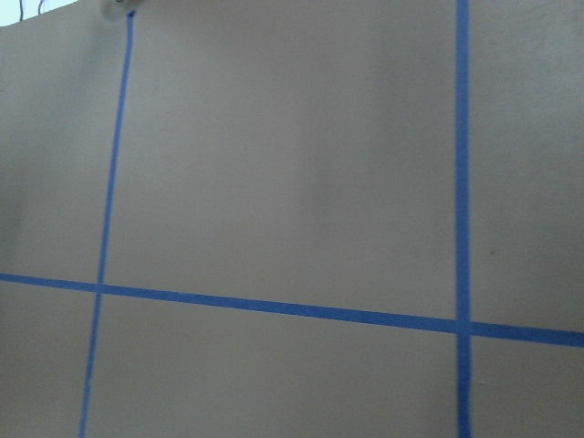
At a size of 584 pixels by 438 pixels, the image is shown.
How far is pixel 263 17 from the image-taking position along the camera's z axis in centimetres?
43.9

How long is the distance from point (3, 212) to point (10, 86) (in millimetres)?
179

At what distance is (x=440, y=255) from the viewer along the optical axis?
13.17 inches

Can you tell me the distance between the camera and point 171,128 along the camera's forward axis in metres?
0.458

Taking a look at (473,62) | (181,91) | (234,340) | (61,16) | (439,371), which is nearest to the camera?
(439,371)

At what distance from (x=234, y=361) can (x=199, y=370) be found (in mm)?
38

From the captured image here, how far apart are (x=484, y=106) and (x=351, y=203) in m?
0.133

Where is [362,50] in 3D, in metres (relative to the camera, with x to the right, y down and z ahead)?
(0.065, -0.155, 0.391)

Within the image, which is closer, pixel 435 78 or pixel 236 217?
pixel 435 78

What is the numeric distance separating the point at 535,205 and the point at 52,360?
50.0 centimetres

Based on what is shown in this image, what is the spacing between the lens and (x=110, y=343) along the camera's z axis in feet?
1.437

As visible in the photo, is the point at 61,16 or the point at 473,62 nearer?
the point at 473,62

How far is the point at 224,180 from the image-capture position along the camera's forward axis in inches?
16.60

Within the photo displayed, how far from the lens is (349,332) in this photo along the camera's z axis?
350 millimetres

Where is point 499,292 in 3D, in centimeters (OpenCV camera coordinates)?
(15.5, 5.6, 31.5)

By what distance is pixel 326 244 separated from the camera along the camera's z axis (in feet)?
1.216

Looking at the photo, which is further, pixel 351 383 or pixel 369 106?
pixel 369 106

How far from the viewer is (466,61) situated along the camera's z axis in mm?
354

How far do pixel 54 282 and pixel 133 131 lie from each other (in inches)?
7.72

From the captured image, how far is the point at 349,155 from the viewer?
1.238 ft

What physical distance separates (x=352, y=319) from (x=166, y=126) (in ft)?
0.939

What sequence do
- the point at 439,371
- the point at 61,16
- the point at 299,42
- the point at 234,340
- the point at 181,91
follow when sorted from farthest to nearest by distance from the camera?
the point at 61,16 → the point at 181,91 → the point at 299,42 → the point at 234,340 → the point at 439,371

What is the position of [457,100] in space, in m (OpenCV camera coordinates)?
(0.138, -0.097, 0.351)
